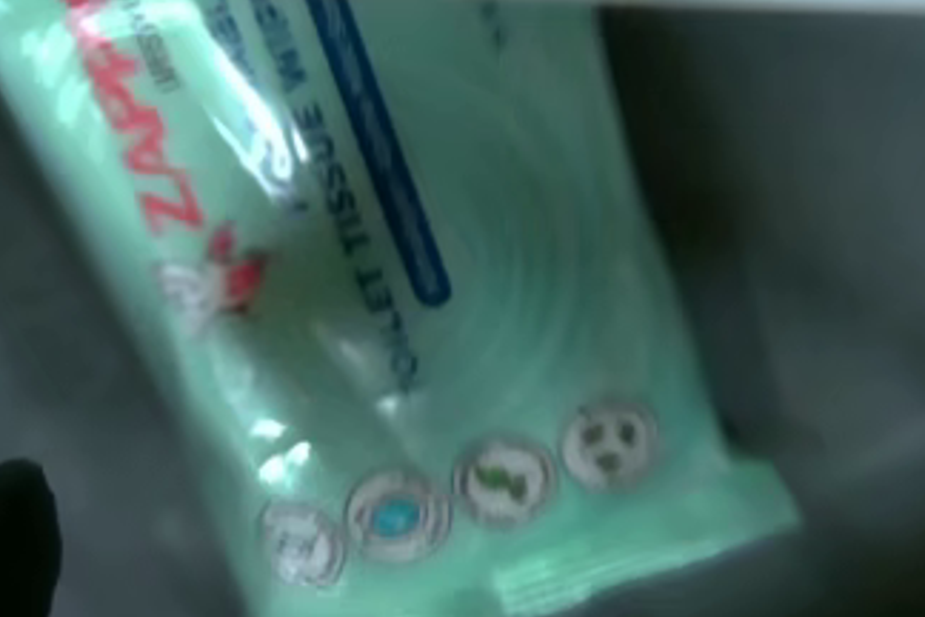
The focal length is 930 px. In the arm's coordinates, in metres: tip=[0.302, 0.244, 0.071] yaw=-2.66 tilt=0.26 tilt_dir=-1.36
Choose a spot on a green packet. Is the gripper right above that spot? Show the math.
Green packet: pixel (332, 155)
Going straight down, the gripper lands at: (479, 381)
Offset right in the picture ≈ -0.019 m
Offset up in the picture ≈ 0.033 m
Picture right, in the arm's axes = (cos(yaw), sin(yaw)) = (cos(-2.66), sin(-2.66)) = (-0.886, -0.463)
Picture up, in the arm's axes = (-sin(yaw), cos(yaw)) = (0.463, -0.886)
Move = offset right × picture right + offset up × picture up = -0.019 × (-0.886, -0.463) + 0.033 × (0.463, -0.886) = (0.032, -0.020) m
Goal = tip + move = (0.302, 0.244) + (0.032, -0.020) = (0.334, 0.224) m
Distance to move = √(0.032² + (-0.020)²) = 0.038 m
Lined up (within 0.02 m)? 0.038 ≥ 0.02, so no
